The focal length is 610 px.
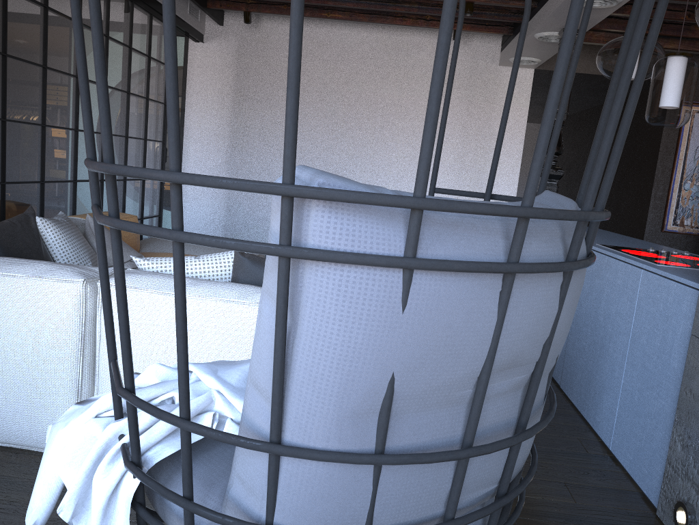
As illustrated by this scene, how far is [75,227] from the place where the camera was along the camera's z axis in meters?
3.23

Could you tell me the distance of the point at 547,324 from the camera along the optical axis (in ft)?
2.32

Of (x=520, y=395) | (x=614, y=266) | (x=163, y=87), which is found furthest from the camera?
(x=163, y=87)

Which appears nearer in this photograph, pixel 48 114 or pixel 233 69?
pixel 48 114

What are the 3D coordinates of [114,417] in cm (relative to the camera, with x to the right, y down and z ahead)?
(-33, 21, 84)

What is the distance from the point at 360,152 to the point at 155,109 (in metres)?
2.33

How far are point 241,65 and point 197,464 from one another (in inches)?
267

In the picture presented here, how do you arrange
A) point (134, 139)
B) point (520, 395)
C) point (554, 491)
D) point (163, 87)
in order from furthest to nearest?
1. point (163, 87)
2. point (134, 139)
3. point (554, 491)
4. point (520, 395)

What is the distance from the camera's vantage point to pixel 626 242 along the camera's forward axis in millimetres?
3648

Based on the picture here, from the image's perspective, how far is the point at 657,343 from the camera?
232 centimetres

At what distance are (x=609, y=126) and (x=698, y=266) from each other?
7.51ft

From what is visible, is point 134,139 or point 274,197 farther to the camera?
point 134,139

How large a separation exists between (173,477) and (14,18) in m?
3.76

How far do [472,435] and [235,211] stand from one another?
6795mm

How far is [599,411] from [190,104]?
5836mm

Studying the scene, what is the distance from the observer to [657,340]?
232cm

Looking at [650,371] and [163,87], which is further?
[163,87]

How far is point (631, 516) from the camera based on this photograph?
2.14m

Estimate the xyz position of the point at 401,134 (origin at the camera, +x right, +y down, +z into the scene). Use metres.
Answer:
(0.60, -1.52, 6.98)

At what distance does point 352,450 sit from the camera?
24.7 inches

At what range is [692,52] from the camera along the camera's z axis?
21.6 ft

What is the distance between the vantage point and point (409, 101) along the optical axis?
22.7ft

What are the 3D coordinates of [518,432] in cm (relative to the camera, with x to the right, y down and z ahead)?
(21, 21, 75)
